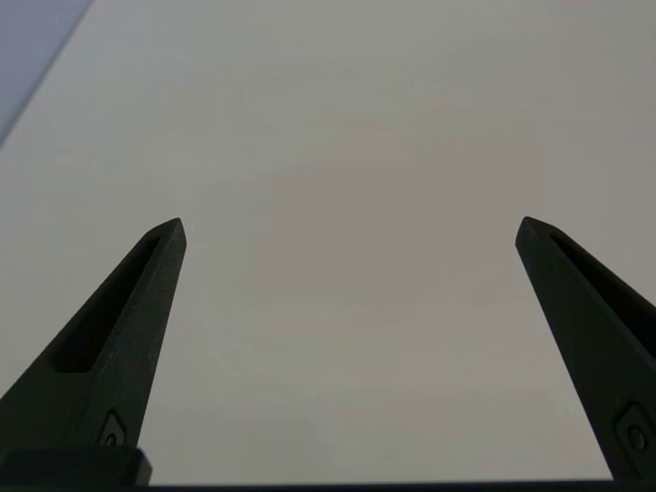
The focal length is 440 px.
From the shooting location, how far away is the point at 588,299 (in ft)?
0.292

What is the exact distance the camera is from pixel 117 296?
0.297ft

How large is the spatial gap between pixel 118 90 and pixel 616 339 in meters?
0.378

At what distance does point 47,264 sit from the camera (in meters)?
0.264

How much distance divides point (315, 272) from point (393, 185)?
71 mm

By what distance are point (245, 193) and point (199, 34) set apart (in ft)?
0.639

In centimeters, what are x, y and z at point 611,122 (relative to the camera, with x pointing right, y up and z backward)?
(16.6, 7.2, -26.0)

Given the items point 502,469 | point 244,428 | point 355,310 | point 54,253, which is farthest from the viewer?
point 54,253

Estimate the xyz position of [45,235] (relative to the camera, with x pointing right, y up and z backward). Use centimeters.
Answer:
(-18.1, 0.7, -27.8)

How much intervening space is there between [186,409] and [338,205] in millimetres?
134

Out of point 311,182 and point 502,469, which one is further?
point 311,182

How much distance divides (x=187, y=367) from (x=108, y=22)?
1.203ft

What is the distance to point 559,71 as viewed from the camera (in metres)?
0.290

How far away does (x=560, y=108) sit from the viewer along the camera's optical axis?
272 mm

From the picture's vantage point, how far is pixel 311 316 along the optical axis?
0.221 metres

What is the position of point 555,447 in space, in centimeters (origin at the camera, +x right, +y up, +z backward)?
(9.1, -8.0, -17.4)

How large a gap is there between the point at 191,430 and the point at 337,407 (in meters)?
0.068

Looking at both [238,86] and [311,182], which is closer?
[311,182]

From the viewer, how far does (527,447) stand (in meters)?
0.176

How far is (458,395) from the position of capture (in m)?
0.190

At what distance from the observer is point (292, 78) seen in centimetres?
32.6

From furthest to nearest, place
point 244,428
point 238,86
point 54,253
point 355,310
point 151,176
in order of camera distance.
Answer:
point 238,86 > point 151,176 > point 54,253 > point 355,310 > point 244,428
